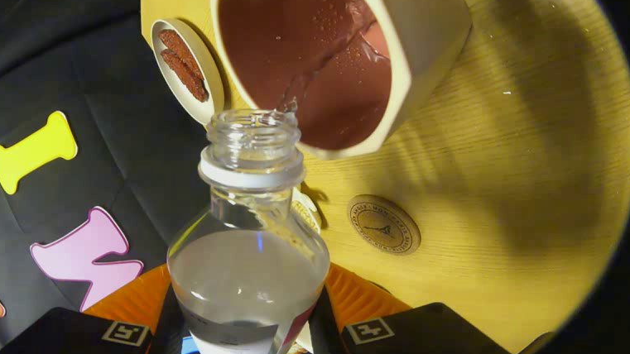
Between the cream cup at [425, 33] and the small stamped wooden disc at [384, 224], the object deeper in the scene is the small stamped wooden disc.
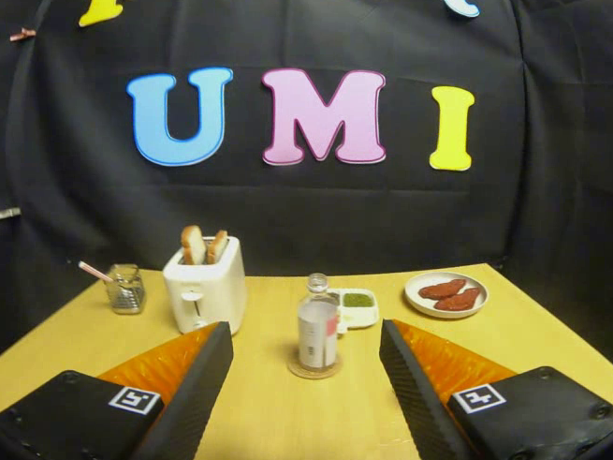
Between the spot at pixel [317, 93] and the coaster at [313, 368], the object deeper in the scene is the spot at pixel [317, 93].
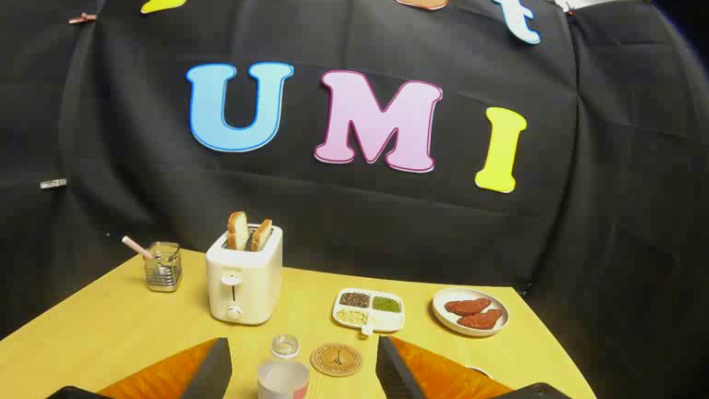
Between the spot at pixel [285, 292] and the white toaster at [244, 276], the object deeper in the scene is the spot at pixel [285, 292].
